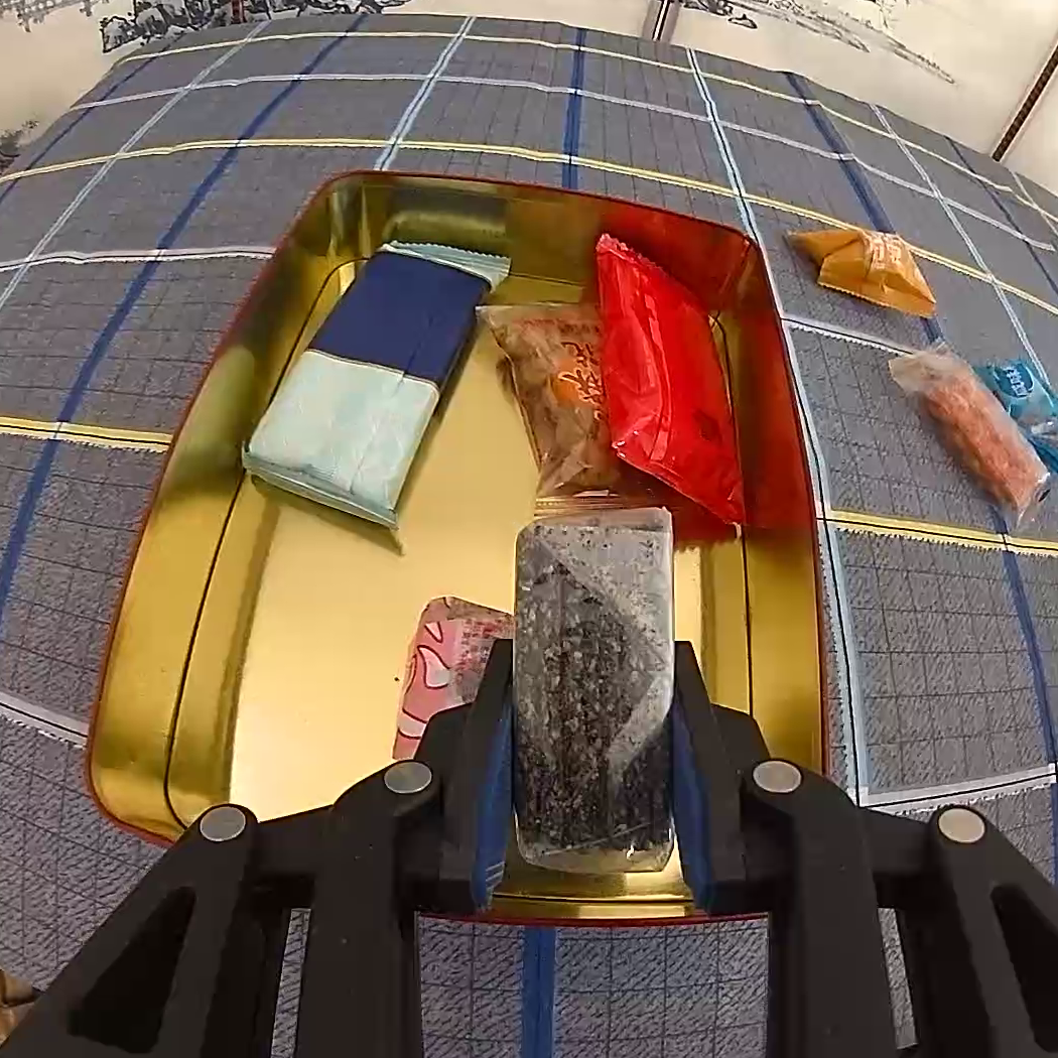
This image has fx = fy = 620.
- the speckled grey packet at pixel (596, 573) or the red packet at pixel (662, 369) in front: the speckled grey packet
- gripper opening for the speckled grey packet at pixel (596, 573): 1.0 inches
